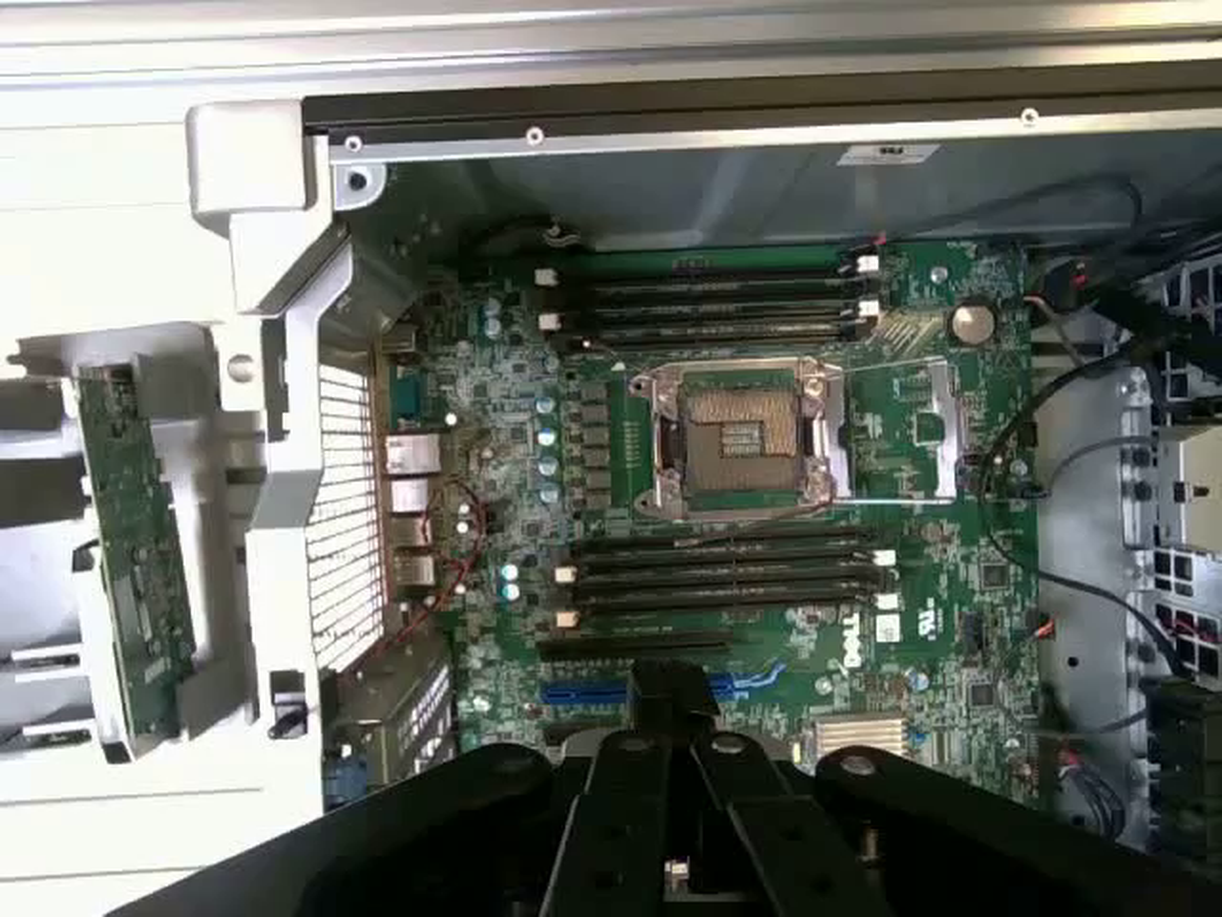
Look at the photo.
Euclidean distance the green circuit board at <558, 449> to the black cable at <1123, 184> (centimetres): 25.1
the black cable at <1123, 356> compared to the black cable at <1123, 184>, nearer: black cable at <1123, 184>
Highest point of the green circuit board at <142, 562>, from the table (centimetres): 6.9
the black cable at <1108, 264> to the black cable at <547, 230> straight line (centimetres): 26.2
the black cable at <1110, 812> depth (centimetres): 35.7
